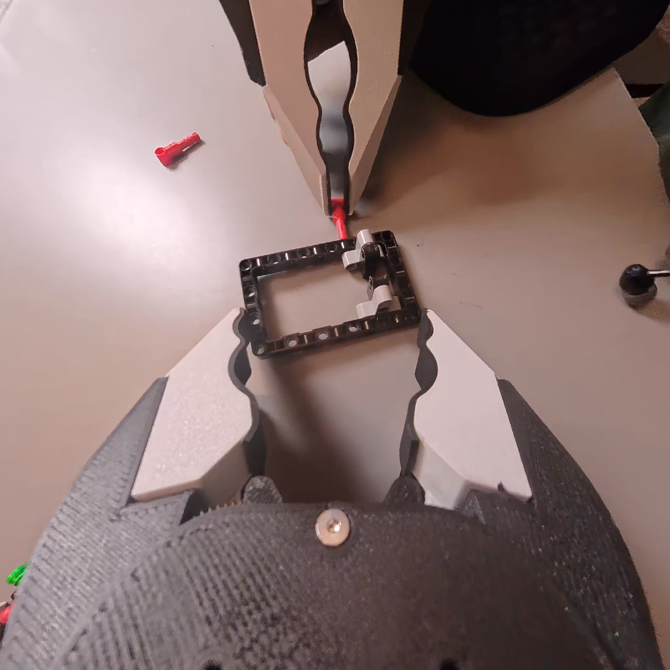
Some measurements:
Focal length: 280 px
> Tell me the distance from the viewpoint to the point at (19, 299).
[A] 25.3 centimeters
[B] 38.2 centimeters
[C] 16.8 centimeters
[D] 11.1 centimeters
[C] 16.8 centimeters
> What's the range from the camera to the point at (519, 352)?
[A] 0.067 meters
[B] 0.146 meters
[B] 0.146 meters
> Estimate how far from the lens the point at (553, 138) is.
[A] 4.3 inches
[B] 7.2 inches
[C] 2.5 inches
[B] 7.2 inches
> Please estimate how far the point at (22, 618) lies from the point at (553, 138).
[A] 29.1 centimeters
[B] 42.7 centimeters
[A] 29.1 centimeters
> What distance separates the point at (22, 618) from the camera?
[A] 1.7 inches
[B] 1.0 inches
[A] 1.7 inches
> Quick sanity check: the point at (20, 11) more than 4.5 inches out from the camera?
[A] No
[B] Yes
[B] Yes
